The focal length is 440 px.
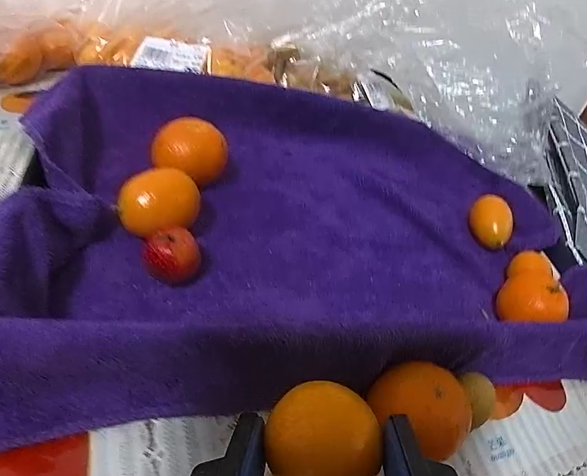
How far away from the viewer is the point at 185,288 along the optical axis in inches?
6.92

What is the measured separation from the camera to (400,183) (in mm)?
309

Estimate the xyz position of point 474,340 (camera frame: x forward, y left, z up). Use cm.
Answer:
(16.4, -7.4, -4.0)

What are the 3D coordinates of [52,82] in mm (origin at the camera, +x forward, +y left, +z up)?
(296, 191, 132)

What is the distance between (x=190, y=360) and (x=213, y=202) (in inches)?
4.44

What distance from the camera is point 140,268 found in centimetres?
17.6

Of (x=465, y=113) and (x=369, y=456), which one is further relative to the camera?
(x=465, y=113)

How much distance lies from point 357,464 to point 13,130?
271mm

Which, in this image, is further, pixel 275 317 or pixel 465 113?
pixel 465 113

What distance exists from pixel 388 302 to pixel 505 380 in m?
0.073

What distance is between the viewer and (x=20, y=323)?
0.105 metres

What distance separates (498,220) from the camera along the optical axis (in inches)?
10.72

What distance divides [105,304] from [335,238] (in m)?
0.124

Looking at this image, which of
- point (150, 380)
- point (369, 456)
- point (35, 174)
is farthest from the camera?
point (35, 174)

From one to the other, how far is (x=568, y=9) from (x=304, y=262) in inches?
22.60

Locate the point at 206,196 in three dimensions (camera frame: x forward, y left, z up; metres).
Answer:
(0.225, 0.045, 0.023)

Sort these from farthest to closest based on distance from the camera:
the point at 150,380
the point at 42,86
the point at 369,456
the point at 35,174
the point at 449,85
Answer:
the point at 449,85 > the point at 42,86 > the point at 35,174 > the point at 150,380 > the point at 369,456

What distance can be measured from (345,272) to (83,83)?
18.9cm

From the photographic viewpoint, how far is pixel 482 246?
0.918ft

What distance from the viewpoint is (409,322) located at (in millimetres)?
154

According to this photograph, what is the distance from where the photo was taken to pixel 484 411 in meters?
0.156

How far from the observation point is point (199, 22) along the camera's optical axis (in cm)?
33.4

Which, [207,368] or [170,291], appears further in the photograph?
[170,291]
